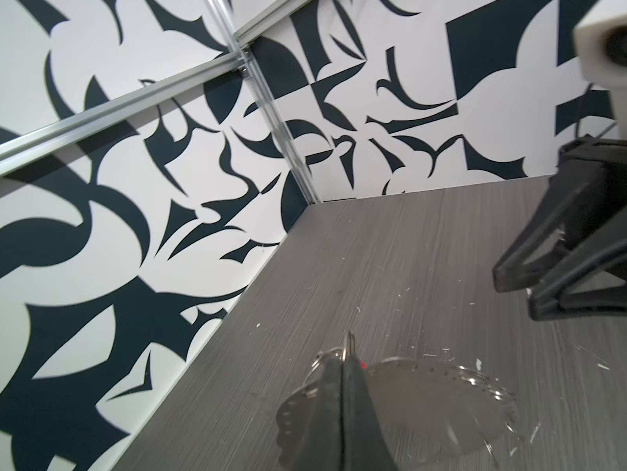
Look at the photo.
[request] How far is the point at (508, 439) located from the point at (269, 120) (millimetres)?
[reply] 799 millimetres
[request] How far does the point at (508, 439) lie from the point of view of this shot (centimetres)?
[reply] 24.6 centimetres
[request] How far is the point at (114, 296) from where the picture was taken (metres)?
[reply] 0.484 metres
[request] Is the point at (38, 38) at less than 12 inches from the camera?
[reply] no
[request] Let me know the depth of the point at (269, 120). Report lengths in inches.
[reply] 30.7 inches
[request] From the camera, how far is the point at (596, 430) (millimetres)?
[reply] 221 millimetres
